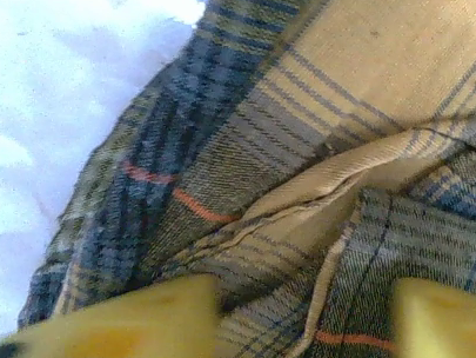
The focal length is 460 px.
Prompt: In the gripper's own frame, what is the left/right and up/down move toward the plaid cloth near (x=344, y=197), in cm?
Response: right: 0.8 / up: 2.0

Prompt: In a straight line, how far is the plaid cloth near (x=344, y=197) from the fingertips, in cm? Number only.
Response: 2.3

